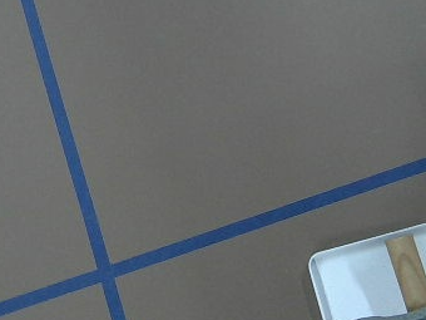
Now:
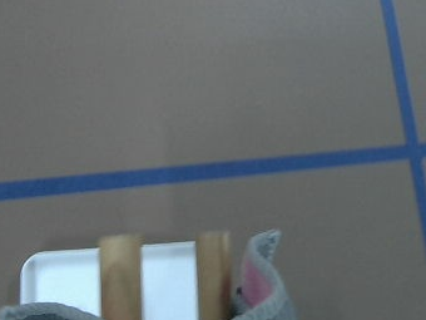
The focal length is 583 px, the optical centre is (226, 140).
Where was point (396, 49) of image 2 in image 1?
out of view
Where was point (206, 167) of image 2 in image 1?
[419, 162]
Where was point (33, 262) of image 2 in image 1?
[314, 260]
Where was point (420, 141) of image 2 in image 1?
out of view
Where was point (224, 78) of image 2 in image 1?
[416, 89]
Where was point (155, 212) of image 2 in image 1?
[390, 205]
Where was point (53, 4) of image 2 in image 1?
[275, 70]
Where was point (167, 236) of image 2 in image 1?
[403, 221]
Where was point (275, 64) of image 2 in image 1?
out of view
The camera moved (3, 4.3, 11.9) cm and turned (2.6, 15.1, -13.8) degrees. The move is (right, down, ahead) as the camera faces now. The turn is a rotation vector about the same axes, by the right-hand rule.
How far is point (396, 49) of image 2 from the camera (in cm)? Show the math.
Same point in image 1: out of view, so can't triangulate
Depth by eye ~ 41.6 cm
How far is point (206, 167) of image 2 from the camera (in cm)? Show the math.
Same point in image 1: (419, 162)
Lens distortion: small
Corrected for the turn = (419, 162) rotated by (-2.6, -15.1, 13.8) degrees = (247, 212)
Disparity in y = 212 - 167 = 45 px
Pixels from centre = 212 - 140 = 72 px
Depth = (focal length * move down - pixels from centre * move ahead) / disparity = (583 * 4.3 - 72 * 11.9) / 45 = (2506.9 - 856.8) / 45 = 1650.1 / 45 = 36.7 cm
